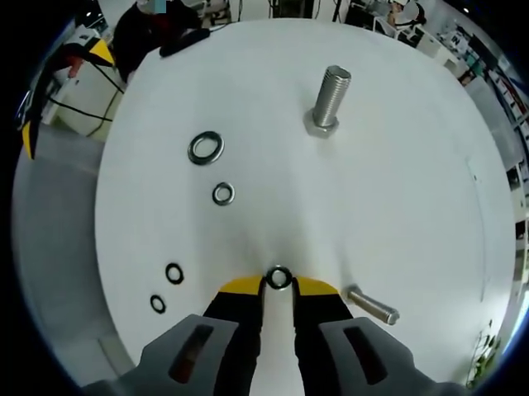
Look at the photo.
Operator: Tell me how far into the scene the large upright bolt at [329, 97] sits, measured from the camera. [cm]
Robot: 11.0cm.
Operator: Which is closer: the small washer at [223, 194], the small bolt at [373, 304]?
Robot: The small bolt.
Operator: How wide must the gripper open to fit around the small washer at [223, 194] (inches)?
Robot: 0.8in.
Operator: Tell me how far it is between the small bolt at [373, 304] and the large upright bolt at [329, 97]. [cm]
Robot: 14.9cm.
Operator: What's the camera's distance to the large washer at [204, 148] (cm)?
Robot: 14.9cm.
